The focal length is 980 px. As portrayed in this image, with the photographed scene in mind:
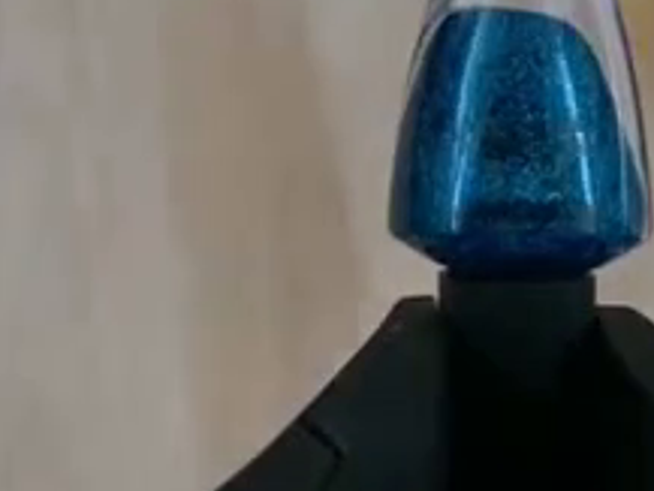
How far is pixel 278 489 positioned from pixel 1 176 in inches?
8.07

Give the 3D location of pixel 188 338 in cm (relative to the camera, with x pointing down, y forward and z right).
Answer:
(2.2, 23.8, -3.2)

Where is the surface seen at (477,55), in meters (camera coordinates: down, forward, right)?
(-0.018, 0.091, 0.015)

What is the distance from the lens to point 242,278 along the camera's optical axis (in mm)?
250

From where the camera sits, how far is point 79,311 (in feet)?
0.774

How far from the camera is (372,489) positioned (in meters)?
0.065

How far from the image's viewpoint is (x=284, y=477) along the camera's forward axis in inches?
2.65

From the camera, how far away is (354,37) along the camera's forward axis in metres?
0.307

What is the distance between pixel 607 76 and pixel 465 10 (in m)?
0.015

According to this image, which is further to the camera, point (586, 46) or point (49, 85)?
point (49, 85)

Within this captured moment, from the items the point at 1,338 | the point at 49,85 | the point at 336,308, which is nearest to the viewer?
the point at 1,338

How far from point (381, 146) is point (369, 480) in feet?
0.734

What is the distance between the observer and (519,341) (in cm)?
9.2

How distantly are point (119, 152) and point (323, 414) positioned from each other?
0.198 m

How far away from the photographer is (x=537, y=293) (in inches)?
3.62

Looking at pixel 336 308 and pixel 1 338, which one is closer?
pixel 1 338

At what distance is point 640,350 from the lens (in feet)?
0.290

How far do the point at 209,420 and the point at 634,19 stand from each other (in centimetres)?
22.1

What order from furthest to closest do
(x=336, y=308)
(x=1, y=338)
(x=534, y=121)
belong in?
1. (x=336, y=308)
2. (x=1, y=338)
3. (x=534, y=121)

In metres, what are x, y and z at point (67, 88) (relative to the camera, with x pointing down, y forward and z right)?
(-0.044, 0.272, -0.071)

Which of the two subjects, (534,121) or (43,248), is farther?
(43,248)

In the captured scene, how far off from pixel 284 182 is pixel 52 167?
0.199 ft

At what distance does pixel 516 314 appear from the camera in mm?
92
